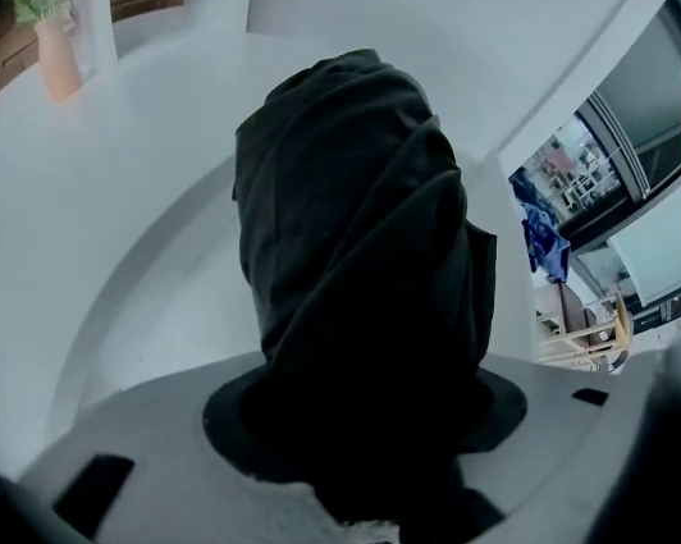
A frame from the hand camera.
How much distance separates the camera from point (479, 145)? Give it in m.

0.451 m

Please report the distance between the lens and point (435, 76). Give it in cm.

34.6 cm

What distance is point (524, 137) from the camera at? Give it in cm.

35.9 cm

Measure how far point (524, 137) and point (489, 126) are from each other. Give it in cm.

12.6 cm

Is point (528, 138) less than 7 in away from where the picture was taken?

No

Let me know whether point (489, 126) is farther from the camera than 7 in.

Yes

